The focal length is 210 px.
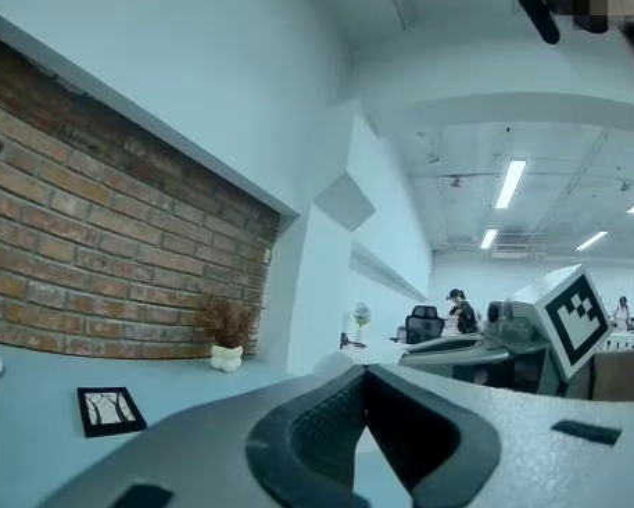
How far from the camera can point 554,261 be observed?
309.3cm

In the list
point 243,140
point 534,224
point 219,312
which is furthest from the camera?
point 534,224

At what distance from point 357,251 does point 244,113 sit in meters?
1.24

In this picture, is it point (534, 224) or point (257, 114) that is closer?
point (257, 114)

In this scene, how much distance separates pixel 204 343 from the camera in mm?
741

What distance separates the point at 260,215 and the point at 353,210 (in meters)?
0.49

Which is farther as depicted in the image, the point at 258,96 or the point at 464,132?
the point at 464,132

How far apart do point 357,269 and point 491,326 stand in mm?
1744

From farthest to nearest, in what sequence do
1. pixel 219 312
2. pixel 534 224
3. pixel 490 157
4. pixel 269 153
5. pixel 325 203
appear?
pixel 534 224
pixel 490 157
pixel 325 203
pixel 269 153
pixel 219 312

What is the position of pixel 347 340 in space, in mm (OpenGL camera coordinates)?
(194, -591, -1347)

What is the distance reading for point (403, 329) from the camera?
267.1cm

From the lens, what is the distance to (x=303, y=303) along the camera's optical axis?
91.7 centimetres

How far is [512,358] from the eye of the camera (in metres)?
0.10

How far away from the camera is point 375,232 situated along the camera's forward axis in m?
1.76

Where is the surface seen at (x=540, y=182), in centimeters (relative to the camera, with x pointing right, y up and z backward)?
(349.1, 124.1, -211.6)

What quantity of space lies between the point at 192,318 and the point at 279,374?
0.38 m

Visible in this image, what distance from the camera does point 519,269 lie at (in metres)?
3.55

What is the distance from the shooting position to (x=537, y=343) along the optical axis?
0.09m

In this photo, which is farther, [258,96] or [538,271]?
[538,271]

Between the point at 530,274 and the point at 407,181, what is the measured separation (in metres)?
4.05

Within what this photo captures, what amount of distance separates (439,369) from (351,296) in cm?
166.5

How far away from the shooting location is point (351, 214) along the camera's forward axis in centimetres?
115.7

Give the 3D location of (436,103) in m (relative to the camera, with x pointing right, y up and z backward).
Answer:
(0.624, 0.865, -0.911)
